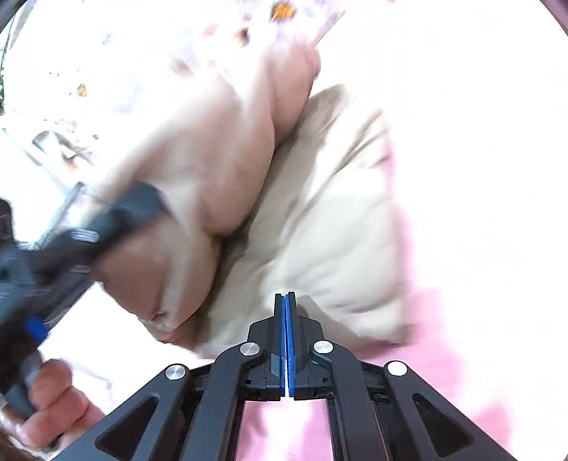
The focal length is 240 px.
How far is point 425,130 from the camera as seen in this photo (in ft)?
0.55

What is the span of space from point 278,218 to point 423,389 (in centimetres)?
13.9

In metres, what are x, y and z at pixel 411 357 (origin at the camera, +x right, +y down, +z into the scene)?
(0.071, 0.070, 0.104)

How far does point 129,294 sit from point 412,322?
0.535ft

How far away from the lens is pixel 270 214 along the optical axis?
17.3 cm

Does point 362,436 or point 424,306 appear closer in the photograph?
point 362,436

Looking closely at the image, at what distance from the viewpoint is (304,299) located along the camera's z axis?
0.13m

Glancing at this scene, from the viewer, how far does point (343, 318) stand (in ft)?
0.40

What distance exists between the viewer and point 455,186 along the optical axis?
13.1 centimetres

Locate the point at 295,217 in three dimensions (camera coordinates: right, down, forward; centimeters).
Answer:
(0.8, -0.9, 16.3)

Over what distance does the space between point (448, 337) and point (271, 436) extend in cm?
14.6

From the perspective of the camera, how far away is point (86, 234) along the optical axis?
80mm

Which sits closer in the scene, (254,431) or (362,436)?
(362,436)

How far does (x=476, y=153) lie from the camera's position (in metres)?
0.12

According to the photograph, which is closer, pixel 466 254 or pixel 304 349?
pixel 304 349

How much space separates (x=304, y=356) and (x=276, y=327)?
0.02 m

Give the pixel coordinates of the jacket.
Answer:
(318, 215)

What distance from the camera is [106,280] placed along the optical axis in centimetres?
9.6
